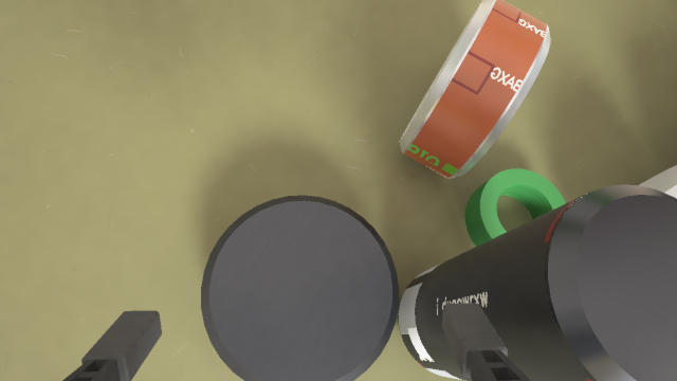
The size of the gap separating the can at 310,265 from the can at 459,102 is 4.0 cm.
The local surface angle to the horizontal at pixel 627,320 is 0°.
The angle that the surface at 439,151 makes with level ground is 83°.
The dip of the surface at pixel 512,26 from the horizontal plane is 7°.
